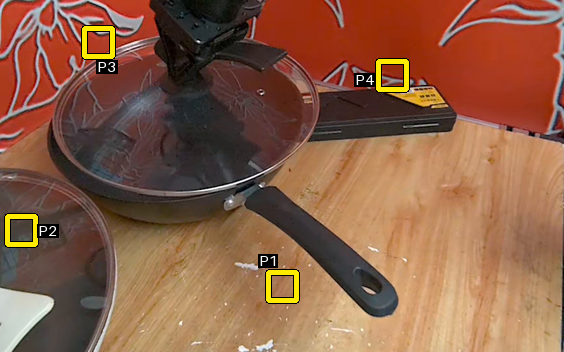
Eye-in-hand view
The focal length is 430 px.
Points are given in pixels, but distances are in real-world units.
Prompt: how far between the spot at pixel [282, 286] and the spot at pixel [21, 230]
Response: Estimated: 27.0 centimetres.

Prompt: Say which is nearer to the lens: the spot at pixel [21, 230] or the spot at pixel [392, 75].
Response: The spot at pixel [21, 230].

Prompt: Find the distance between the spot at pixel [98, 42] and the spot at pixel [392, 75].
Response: It's about 52.6 centimetres.

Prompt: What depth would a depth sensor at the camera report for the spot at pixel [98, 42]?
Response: Around 75.4 centimetres.

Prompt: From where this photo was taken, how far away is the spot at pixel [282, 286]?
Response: Around 44.5 centimetres.

